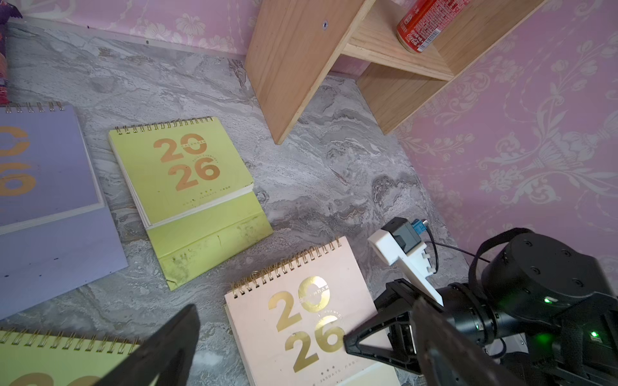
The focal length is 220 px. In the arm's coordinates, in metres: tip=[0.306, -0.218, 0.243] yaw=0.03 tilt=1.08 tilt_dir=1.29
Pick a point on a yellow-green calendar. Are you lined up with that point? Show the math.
Yellow-green calendar: at (187, 176)
Where the gripper would land, going straight down: (214, 321)
Offset right in the image ≈ -0.073 m
Offset up in the image ≈ 0.170 m
Image right, in the arm's axes = (cos(yaw), sin(yaw)) = (cos(0.03), sin(0.03)) = (1.000, 0.030)
Image up, in the arm's axes = (-sin(yaw), cos(yaw)) = (-0.030, 1.000)
Move = offset right × image right + offset up × image up = -0.073 × (1.000, 0.030) + 0.170 × (-0.030, 1.000) = (-0.078, 0.168) m
Target = tip + move = (0.306, -0.218) + (-0.078, 0.168) = (0.228, -0.050) m
Length of the move = √((-0.078)² + 0.168²) = 0.185 m
Lined up (within 0.02 m)? 0.185 ≥ 0.02, so no
